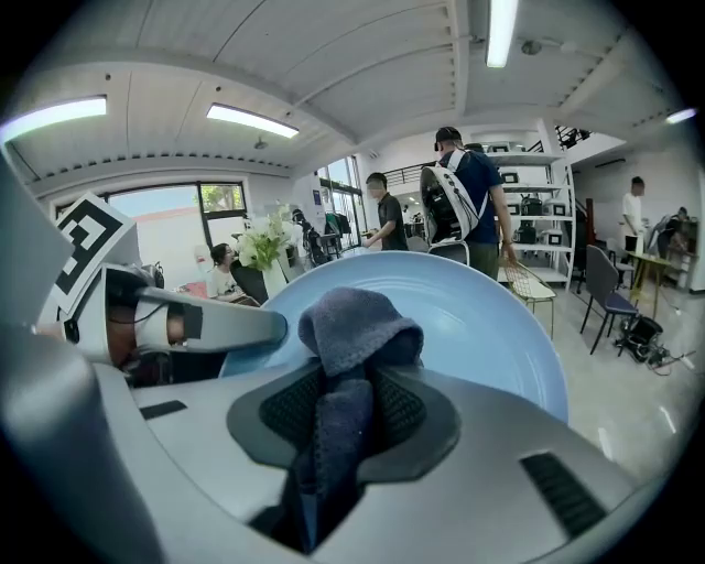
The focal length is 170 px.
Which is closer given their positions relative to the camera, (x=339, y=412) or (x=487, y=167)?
(x=339, y=412)

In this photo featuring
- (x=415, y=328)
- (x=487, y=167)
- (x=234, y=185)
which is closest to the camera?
(x=415, y=328)

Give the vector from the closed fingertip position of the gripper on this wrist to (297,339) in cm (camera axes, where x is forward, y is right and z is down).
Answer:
(2.7, -3.7, 0.0)

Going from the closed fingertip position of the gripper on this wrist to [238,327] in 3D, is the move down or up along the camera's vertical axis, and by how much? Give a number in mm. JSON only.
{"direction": "up", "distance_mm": 20}

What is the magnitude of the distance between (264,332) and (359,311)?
0.073 m

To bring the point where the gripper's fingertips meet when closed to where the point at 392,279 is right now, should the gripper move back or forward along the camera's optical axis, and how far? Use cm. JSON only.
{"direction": "forward", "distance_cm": 5.7}

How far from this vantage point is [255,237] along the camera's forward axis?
41.2cm

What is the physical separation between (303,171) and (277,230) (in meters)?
4.073

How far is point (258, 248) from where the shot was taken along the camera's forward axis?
0.420m

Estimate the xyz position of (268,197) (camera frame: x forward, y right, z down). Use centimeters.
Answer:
(334.3, -183.5, -181.0)

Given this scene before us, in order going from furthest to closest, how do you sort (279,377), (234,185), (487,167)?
(234,185) > (487,167) > (279,377)

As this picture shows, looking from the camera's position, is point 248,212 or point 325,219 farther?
point 325,219

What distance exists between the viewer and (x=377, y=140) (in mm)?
2566

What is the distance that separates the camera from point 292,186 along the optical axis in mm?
3801

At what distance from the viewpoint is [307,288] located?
15.3 cm

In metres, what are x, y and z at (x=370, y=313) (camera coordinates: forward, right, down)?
(0.097, 0.013, 0.021)

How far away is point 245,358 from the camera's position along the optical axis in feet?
0.363

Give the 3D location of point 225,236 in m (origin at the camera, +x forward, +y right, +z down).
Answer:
(2.848, -2.493, -0.833)

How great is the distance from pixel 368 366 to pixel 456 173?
1.085 m

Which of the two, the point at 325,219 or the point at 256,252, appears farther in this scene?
the point at 325,219

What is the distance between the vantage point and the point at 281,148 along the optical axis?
2.743 m

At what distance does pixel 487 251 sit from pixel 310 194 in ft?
14.727

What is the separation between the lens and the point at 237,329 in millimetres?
94

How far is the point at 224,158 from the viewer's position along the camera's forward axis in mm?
2438

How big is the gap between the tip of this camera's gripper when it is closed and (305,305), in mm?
60

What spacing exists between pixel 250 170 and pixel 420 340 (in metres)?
4.265

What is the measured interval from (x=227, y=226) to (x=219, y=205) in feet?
1.549
